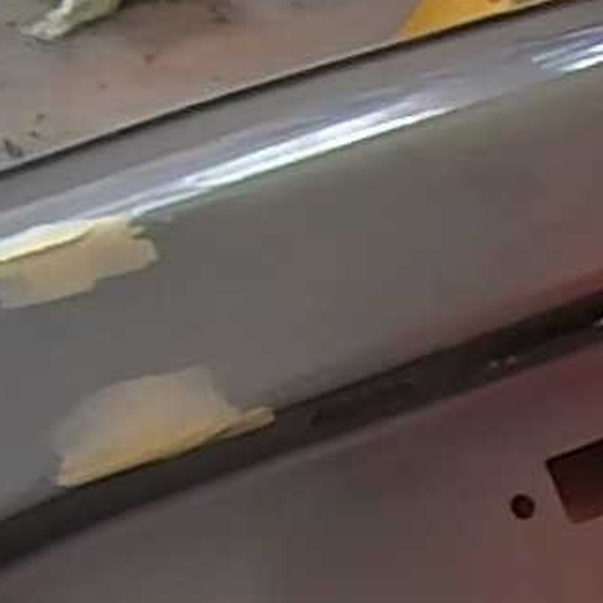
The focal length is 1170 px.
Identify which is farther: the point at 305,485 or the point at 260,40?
the point at 260,40

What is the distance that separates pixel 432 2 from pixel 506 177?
0.245m

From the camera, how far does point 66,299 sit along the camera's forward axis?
33.2 centimetres

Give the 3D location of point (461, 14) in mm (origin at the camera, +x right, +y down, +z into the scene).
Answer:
(76, -137, 549)

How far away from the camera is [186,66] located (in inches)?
21.05

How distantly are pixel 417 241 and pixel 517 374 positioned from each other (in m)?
0.065

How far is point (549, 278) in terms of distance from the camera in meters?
0.335

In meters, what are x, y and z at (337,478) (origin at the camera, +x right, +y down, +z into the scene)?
(0.011, 0.055, 0.368)

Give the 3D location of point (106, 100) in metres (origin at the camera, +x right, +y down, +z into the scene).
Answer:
(-0.087, -0.090, 0.526)

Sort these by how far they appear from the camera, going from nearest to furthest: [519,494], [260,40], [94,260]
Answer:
[94,260]
[519,494]
[260,40]

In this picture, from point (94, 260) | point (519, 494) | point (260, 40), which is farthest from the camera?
point (260, 40)

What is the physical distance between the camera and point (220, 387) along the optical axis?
324 mm

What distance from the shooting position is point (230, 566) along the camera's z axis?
36.8 centimetres

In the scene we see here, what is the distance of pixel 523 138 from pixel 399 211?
44 mm

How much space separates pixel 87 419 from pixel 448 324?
4.09 inches

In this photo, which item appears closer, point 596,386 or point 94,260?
point 94,260

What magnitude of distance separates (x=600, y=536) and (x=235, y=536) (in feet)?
0.375

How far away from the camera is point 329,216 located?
1.107 ft

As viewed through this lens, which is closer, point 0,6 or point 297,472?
point 297,472

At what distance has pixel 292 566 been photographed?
369 millimetres

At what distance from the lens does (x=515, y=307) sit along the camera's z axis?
1.095 feet

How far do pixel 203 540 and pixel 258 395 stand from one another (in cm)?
6.6

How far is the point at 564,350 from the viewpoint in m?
0.372
